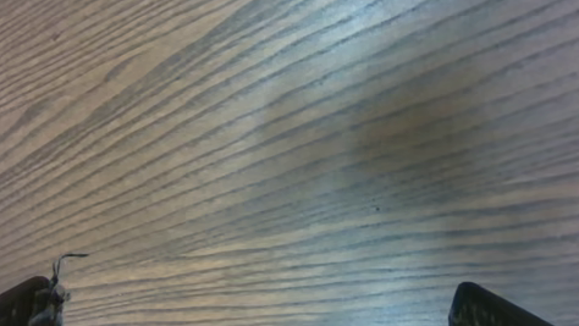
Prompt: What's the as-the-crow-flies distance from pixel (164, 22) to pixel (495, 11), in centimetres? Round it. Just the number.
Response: 16

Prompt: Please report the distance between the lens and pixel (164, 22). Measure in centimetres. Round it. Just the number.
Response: 21

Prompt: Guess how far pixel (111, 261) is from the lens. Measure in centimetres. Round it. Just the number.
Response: 26

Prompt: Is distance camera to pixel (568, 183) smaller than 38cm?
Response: yes

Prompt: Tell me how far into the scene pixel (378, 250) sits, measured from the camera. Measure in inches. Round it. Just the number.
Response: 8

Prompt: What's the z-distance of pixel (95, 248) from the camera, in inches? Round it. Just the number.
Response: 10

